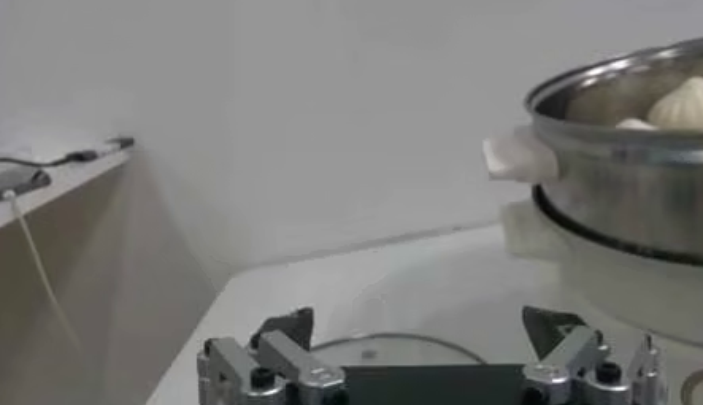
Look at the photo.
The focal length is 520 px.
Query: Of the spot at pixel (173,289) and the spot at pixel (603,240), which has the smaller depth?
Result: The spot at pixel (603,240)
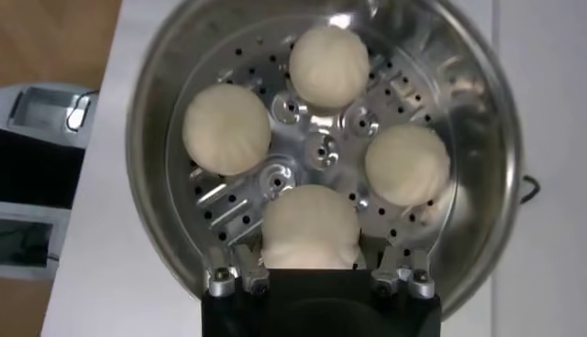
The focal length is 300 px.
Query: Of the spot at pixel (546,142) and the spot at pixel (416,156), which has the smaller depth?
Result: The spot at pixel (416,156)
